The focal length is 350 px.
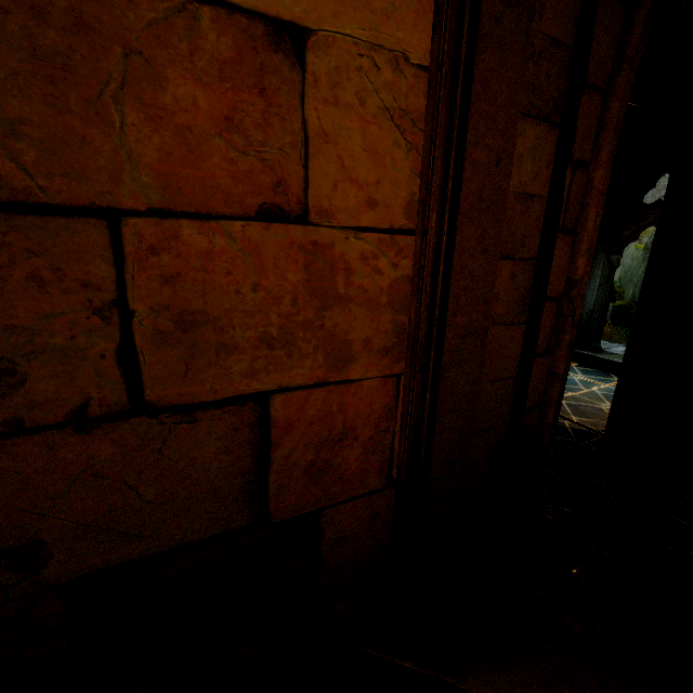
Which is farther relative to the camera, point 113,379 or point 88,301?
point 113,379

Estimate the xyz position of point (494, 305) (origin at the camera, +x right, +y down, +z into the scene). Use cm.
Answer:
(85, -23, 200)

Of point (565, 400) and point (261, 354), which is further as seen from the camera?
point (565, 400)

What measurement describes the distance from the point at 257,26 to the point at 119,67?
18.4 inches

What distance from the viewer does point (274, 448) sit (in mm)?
1601

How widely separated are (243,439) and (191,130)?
3.88ft

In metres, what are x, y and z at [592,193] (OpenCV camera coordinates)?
(1.39, -0.86, 1.95)

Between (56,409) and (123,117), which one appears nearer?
(123,117)

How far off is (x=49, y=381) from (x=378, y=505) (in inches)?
65.1

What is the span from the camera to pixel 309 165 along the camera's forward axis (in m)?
1.35

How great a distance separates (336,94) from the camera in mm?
1332

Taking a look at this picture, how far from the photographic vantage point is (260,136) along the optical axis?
1.25m

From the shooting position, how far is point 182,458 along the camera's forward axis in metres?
1.42

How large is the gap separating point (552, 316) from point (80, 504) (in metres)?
2.53

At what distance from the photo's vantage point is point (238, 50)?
1.16 metres

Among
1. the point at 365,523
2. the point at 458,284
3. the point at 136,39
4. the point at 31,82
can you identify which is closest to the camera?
the point at 31,82

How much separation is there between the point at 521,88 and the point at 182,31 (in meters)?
1.39

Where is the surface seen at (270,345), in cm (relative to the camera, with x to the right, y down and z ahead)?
(-32, 0, 147)

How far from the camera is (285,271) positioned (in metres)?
1.42

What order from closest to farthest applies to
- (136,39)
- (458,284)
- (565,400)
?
1. (136,39)
2. (458,284)
3. (565,400)

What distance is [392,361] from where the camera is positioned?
1783 mm

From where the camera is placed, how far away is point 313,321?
1527 millimetres

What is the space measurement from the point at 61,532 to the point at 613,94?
10.6 feet
